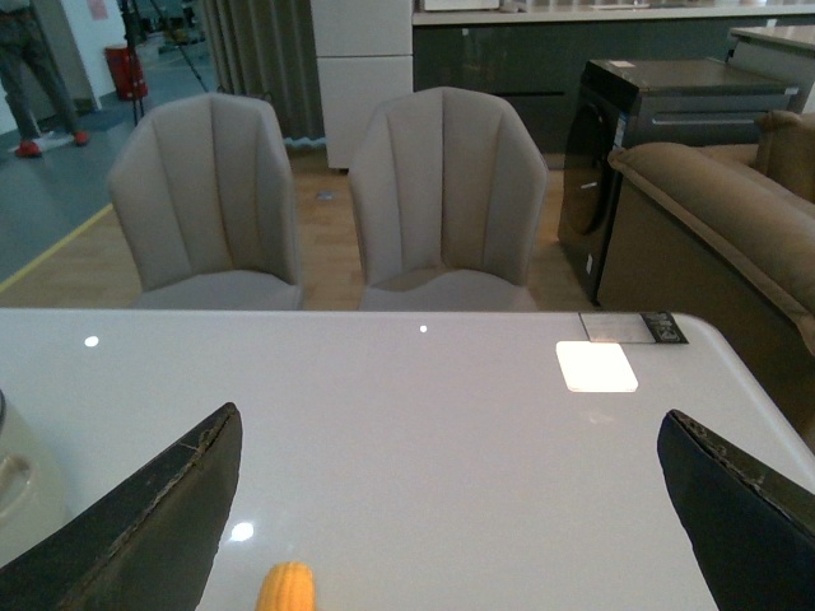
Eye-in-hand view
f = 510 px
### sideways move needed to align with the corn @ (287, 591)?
9.6 cm to the left

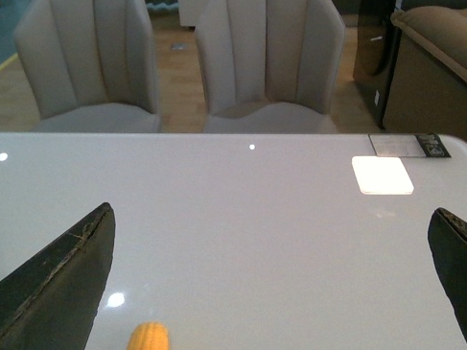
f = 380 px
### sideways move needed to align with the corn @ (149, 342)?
9.7 cm to the left

